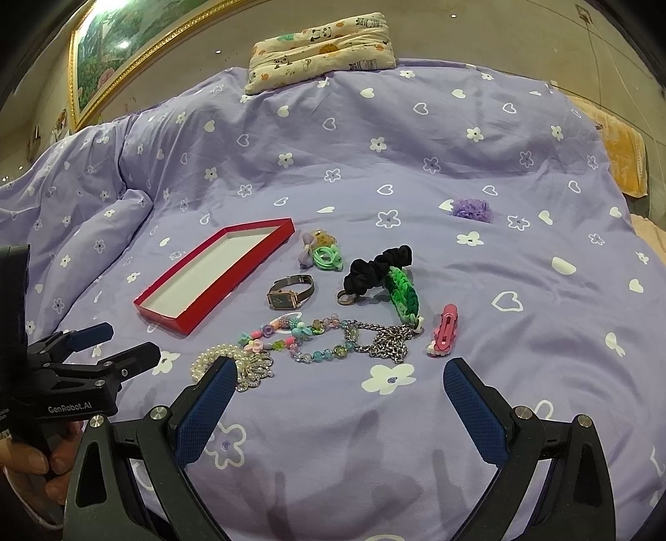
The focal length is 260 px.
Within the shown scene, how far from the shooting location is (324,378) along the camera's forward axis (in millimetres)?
202

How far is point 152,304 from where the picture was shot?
0.391 metres

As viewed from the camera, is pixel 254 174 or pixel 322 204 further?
pixel 254 174

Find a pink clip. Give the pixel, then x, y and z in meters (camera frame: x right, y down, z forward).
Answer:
(446,329), at (0.099, 0.040, 0.220)

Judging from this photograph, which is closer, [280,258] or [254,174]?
[280,258]

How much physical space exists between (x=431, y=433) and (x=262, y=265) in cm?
34.7

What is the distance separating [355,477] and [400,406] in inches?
2.33

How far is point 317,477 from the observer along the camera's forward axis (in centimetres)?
13.5

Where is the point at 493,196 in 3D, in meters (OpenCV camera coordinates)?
(0.338, -0.195, 0.461)

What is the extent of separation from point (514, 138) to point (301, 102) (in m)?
0.563

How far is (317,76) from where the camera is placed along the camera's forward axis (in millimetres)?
567

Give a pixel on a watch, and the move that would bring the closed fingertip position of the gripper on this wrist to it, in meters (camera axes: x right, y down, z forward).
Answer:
(289, 291), offset (-0.058, -0.030, 0.170)

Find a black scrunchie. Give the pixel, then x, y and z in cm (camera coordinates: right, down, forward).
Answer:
(377,266), at (4.2, -2.1, 27.4)

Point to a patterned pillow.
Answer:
[321, 46]

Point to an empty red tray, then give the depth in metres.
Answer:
(196, 321), 0.300 metres

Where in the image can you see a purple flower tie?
[473,210]

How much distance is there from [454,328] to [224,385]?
201 mm

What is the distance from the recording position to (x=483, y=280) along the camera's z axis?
0.272 meters

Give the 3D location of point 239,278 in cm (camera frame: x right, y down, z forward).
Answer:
(-14.9, -1.2, 36.8)

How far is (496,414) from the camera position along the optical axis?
6.6cm

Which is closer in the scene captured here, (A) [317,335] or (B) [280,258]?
(A) [317,335]

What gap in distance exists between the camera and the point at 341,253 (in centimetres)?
38.3

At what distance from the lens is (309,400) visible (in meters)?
0.181
